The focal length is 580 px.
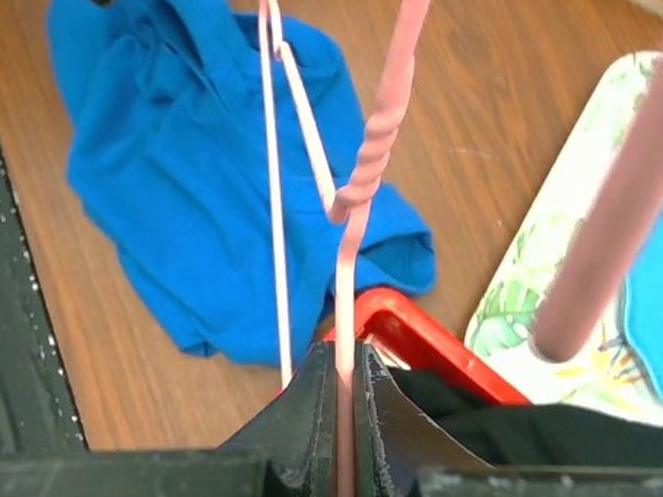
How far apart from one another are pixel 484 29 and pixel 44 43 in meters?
0.348

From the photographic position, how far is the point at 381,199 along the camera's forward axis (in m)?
0.388

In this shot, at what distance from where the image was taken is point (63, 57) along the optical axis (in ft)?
1.429

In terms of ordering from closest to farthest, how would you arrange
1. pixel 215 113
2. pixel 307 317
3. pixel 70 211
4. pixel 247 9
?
pixel 307 317 → pixel 215 113 → pixel 70 211 → pixel 247 9

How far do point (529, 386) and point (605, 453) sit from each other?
0.332ft

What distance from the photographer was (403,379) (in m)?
0.352

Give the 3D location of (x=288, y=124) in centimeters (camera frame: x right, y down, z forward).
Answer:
(-3.1, -9.0, 43.0)

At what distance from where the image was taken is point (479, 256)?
0.427 meters

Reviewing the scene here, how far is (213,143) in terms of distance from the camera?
0.412m

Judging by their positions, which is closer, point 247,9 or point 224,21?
point 224,21

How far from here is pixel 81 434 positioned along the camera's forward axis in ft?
1.298

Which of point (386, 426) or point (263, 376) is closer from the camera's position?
point (386, 426)

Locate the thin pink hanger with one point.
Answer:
(378, 165)

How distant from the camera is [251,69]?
0.427 m

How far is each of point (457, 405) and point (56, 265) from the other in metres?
0.300

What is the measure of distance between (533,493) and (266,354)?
36.0cm

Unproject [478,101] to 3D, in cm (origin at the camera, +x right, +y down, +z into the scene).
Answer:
(11.6, -11.5, 45.6)

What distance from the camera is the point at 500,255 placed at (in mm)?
428
